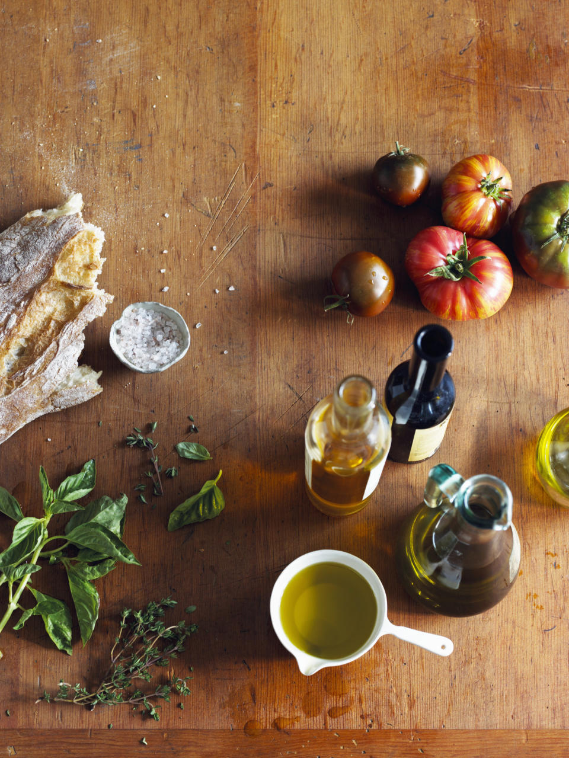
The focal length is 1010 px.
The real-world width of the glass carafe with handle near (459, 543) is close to 0.089 m.
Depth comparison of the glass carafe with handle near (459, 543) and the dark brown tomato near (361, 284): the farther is the dark brown tomato.
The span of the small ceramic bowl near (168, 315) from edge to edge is 0.067 m.
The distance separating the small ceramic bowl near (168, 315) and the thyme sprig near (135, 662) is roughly 0.287 m.
